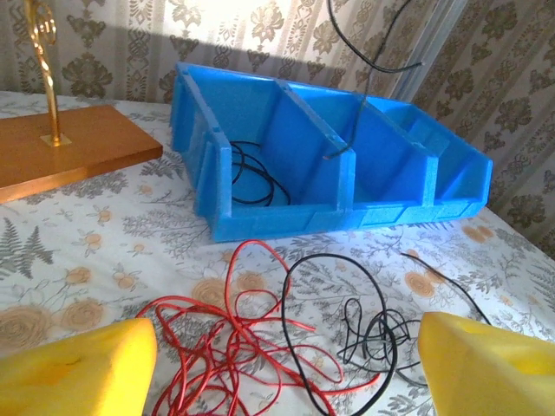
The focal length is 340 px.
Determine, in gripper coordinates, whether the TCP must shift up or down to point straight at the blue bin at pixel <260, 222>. down
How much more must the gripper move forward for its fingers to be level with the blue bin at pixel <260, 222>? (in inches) about 9.2 in
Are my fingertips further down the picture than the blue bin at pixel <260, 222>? yes
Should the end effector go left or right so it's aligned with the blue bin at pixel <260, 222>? left
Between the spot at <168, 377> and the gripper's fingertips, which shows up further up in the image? the gripper's fingertips
